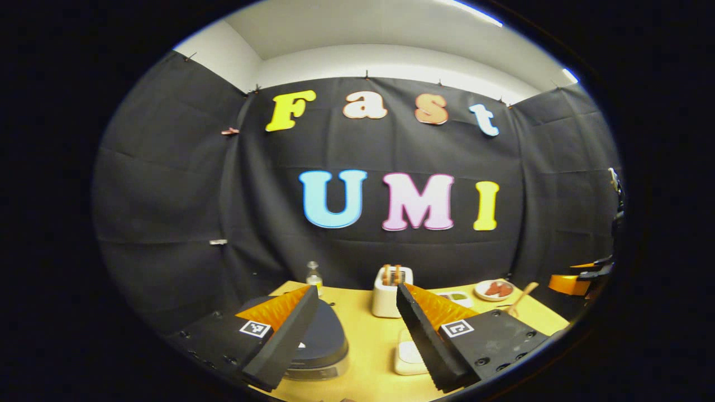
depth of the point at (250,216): 90 cm.
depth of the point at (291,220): 88 cm.
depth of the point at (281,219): 88 cm.
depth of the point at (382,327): 47 cm.
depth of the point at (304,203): 89 cm.
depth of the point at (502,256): 77 cm.
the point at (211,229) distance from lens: 74 cm.
